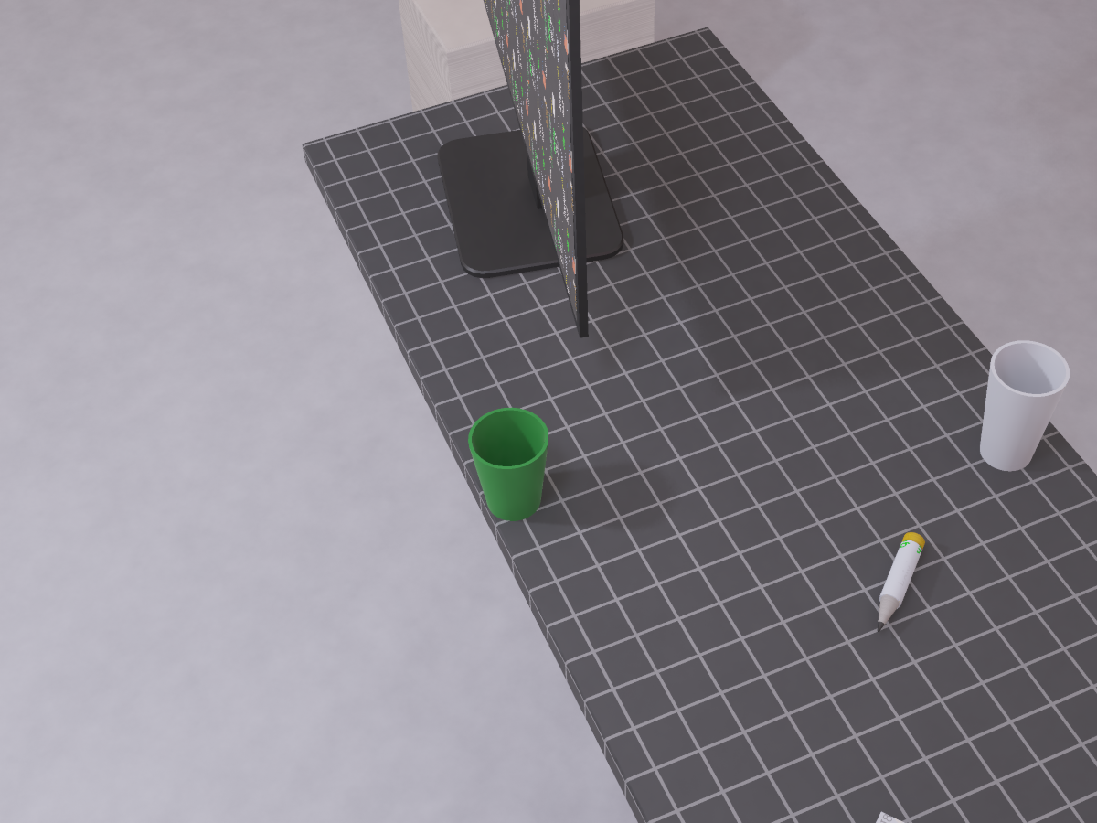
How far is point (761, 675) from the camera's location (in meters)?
1.23

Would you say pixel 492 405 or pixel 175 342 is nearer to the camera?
pixel 492 405

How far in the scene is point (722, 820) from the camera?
1148mm

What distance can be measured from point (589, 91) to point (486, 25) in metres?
0.67

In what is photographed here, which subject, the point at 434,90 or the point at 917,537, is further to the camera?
the point at 434,90

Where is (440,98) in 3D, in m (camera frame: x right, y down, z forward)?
(-0.174, -0.504, 2.455)

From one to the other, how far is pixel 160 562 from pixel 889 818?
1298mm

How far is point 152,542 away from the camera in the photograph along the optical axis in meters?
2.17

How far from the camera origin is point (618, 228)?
1.58 metres

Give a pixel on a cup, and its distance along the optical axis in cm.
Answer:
[1017,411], 129.0 cm

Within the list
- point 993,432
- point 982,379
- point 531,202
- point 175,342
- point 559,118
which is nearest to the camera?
point 559,118

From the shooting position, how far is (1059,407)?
89.26 inches

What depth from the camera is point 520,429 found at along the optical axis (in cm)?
132.8

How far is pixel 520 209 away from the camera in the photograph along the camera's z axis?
1.60 metres

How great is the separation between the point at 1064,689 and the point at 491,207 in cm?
75.2

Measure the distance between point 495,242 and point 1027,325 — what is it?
1.14 metres

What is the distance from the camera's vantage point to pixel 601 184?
1.62 metres

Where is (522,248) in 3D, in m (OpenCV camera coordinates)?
(-0.027, -0.167, 1.562)
